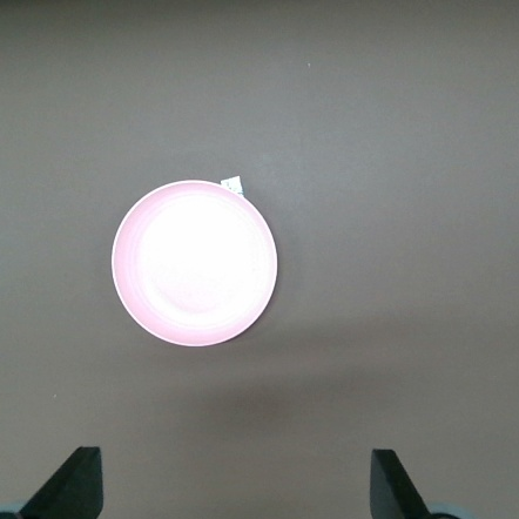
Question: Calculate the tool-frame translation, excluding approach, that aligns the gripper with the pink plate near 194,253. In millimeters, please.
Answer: Left: 78 mm, up: 69 mm.

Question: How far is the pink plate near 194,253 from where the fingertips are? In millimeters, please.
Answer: ~406 mm.

